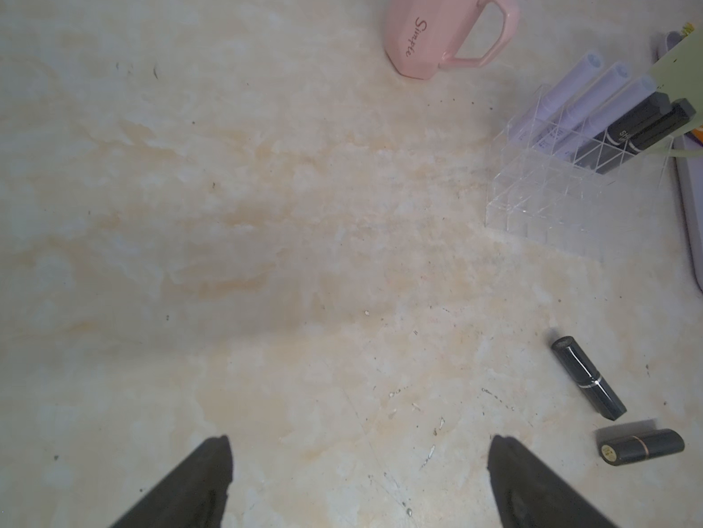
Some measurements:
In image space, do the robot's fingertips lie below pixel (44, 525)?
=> No
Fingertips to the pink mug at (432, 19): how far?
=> Around 0.302m
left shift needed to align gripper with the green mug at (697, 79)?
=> No
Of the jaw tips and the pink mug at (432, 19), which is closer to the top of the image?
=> The pink mug at (432, 19)
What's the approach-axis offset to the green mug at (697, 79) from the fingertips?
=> Around 0.264m
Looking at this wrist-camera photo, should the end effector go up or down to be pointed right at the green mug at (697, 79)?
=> Up
